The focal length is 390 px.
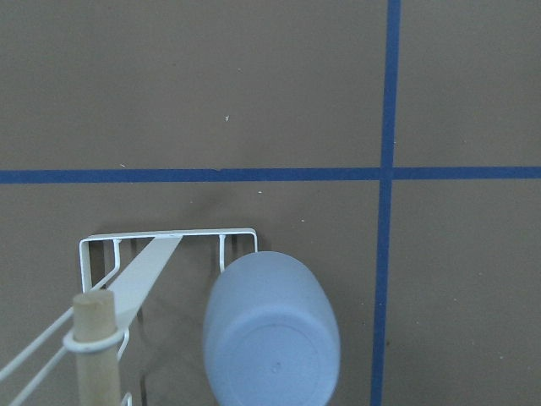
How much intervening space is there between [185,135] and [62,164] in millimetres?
95

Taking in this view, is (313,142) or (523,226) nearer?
(313,142)

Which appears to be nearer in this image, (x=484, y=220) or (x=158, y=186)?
(x=158, y=186)

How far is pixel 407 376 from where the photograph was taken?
0.34m

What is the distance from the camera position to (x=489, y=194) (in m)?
0.32

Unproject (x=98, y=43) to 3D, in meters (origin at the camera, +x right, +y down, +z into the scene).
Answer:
(-0.125, -0.117, 0.286)

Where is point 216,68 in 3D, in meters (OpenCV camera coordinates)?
(-0.040, -0.102, 0.294)

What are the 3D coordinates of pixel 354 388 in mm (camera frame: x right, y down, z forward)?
(73, 159, 339)

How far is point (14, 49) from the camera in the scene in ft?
0.93

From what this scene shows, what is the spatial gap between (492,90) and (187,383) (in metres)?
0.34

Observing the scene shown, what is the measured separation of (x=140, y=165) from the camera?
30.0 centimetres

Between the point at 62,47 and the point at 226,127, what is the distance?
0.13 meters

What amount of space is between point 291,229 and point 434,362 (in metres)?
0.17

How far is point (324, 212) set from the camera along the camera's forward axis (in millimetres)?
316

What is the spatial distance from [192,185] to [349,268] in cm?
14.4

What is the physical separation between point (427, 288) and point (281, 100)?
0.20m

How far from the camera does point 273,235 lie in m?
0.32

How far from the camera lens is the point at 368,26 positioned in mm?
298

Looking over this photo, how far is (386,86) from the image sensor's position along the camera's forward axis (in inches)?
12.01

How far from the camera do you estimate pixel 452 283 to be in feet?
1.09

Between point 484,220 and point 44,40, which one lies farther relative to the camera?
point 484,220
